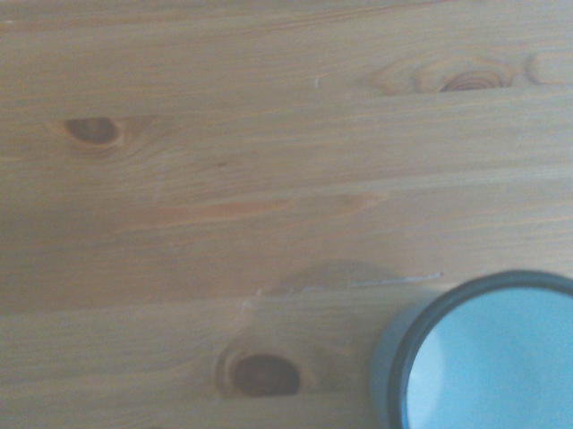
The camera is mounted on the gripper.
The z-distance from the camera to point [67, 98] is 10.7 inches.
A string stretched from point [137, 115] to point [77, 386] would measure 5.2 inches.
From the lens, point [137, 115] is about 10.7 inches away.
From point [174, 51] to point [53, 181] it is 3.5 inches.
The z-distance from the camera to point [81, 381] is 9.9 inches.
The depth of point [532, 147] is 10.7 inches.
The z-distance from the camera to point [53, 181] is 10.5 inches.
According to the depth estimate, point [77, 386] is 9.9 inches from the camera.
